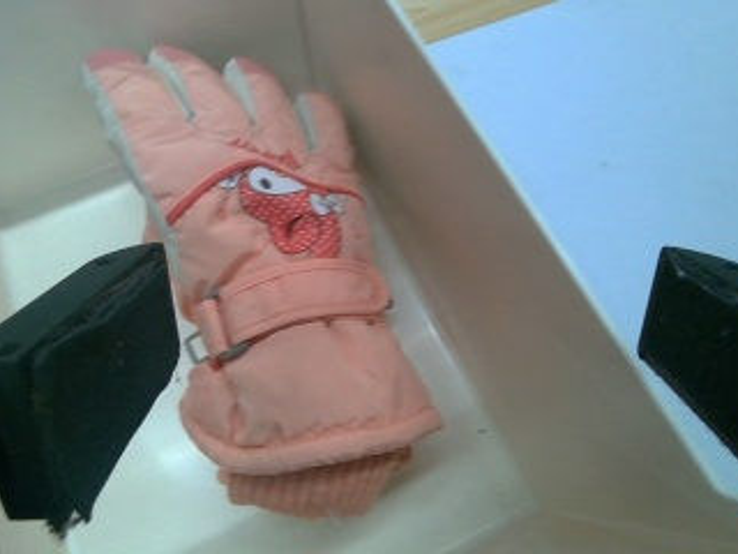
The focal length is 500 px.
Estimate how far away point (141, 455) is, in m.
0.237
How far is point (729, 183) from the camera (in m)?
0.302
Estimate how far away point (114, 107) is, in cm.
20.7
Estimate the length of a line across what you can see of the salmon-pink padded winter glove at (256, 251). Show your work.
Real span ~ 20.6 cm
Edges: (193, 55), (342, 514)
Span in the image = sqrt((342 - 193)**2 + (514 - 55)**2) = 483 px
